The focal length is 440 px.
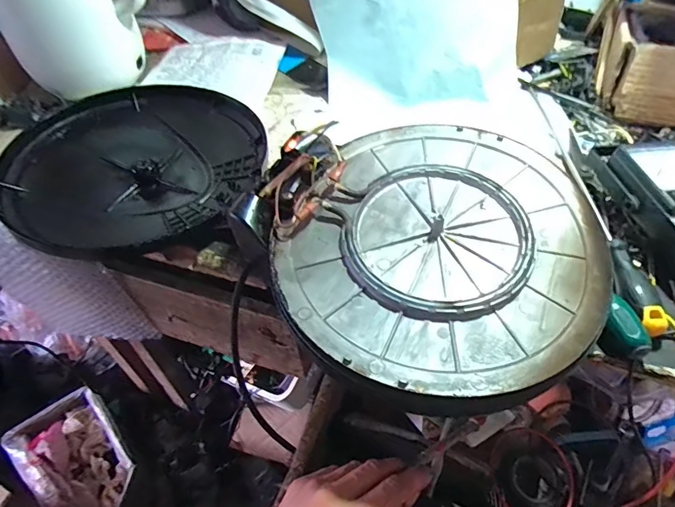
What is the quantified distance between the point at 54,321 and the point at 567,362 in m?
0.622

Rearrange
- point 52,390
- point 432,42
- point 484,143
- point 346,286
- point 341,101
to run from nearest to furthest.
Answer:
point 346,286, point 484,143, point 432,42, point 341,101, point 52,390

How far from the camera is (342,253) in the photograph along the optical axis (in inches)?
14.33

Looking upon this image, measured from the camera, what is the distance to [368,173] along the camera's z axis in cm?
42.8

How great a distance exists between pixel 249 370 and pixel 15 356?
0.561 meters

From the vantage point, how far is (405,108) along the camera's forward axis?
0.595 meters

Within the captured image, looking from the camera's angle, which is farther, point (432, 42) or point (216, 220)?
point (432, 42)

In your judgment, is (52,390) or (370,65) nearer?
(370,65)

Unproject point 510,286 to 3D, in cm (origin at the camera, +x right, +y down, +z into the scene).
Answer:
(13.3, 2.5, 33.0)

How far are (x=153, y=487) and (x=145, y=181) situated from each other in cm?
75.9

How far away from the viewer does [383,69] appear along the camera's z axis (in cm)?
58.7

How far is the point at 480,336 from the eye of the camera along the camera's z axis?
0.316m

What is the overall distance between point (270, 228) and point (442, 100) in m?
0.345

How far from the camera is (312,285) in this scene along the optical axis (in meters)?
0.349

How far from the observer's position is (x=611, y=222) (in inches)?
17.66

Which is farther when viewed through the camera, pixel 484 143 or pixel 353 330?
pixel 484 143

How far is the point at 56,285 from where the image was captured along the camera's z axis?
0.536 metres

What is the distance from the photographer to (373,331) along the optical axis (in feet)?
1.052

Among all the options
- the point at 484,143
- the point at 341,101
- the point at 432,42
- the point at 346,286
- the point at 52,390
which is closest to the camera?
the point at 346,286

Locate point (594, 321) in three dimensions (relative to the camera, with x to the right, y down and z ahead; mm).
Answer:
(190, 50, 317)

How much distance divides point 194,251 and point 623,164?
0.442m

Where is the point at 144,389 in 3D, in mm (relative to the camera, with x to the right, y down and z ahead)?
(-461, 326, 1081)

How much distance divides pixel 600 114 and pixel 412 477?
51.5 centimetres
